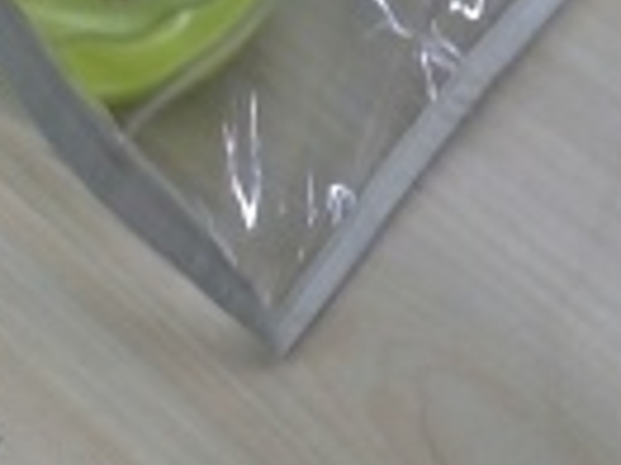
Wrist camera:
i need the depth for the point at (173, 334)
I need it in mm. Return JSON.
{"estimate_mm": 290}
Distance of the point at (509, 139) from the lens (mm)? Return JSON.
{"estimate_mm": 307}
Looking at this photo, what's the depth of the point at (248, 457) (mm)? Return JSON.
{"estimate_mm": 284}
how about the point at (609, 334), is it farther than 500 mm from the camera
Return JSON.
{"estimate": false}
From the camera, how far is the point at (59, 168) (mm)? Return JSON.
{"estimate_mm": 299}
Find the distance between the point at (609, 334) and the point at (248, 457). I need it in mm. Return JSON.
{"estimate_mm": 109}
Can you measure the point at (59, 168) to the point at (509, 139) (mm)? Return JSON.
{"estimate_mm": 132}
